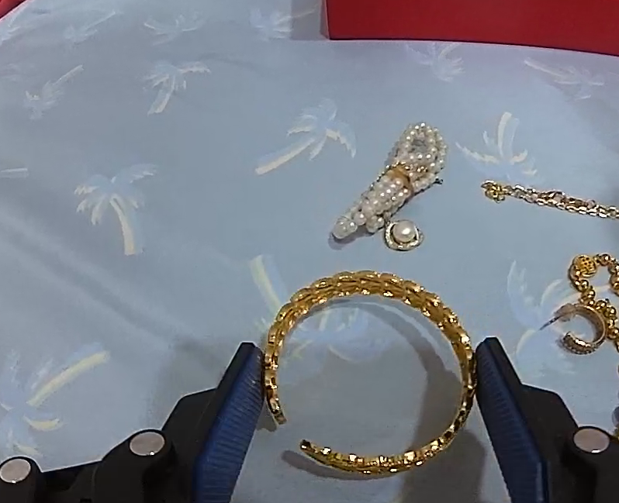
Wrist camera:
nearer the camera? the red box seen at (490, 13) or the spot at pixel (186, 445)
The spot at pixel (186, 445).
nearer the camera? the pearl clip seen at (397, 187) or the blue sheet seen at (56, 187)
The pearl clip.
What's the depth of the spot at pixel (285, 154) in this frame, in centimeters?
20.1 cm.
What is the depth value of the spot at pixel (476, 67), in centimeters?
23.9 cm.
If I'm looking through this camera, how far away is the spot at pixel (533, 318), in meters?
0.143 m.
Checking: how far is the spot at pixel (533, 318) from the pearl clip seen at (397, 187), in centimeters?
6.6 cm.
